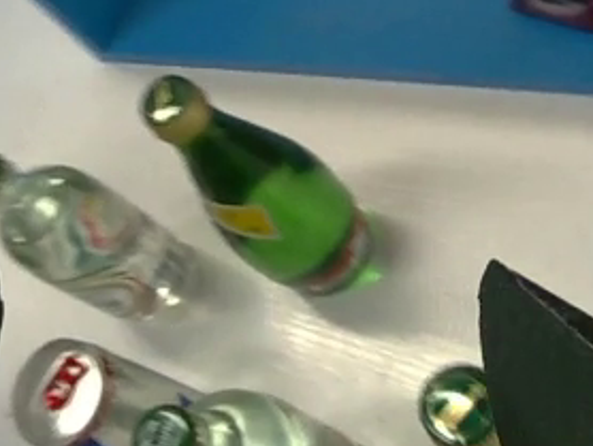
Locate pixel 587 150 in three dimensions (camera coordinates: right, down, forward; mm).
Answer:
(160, -40, 467)

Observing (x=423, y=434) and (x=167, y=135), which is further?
(x=423, y=434)

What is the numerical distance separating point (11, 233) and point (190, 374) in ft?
0.475

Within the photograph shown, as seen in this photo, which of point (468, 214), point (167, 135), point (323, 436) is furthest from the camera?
point (468, 214)

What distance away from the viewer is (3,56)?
0.708 meters

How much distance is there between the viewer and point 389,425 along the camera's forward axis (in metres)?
0.455

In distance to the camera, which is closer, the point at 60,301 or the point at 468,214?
the point at 468,214

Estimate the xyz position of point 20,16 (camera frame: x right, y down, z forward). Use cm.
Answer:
(-24.4, -18.2, 72.1)

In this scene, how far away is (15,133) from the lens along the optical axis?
0.663 m

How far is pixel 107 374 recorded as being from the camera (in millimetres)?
384

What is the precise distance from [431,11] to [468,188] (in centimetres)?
12.3

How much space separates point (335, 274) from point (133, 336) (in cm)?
15.7

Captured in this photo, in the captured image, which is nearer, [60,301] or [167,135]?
[167,135]

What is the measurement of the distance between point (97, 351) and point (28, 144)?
0.312 meters

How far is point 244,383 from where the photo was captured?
0.499m

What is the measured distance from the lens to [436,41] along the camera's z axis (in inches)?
20.55

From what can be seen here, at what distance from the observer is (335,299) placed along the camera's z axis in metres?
0.496

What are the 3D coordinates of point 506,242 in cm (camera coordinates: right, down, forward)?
(11.5, 1.0, 46.6)

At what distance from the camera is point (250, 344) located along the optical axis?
507mm

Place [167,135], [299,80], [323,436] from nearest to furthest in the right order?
[167,135]
[323,436]
[299,80]

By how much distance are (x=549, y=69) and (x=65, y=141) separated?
35.9 centimetres

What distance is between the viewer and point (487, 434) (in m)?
0.252
